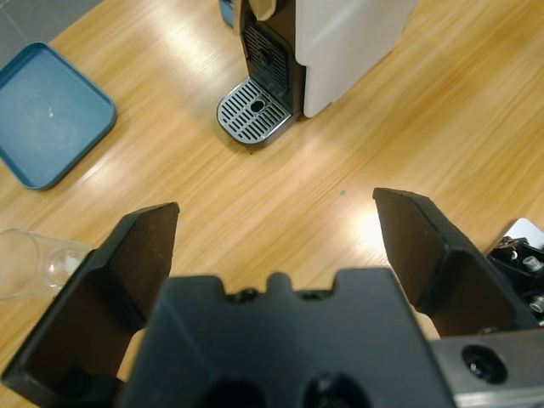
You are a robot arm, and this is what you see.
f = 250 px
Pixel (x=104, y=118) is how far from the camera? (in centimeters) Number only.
36.5
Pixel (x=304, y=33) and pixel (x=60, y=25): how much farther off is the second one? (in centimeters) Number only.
119.3
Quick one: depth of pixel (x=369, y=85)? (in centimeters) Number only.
35.5
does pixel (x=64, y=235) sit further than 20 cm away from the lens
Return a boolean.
True
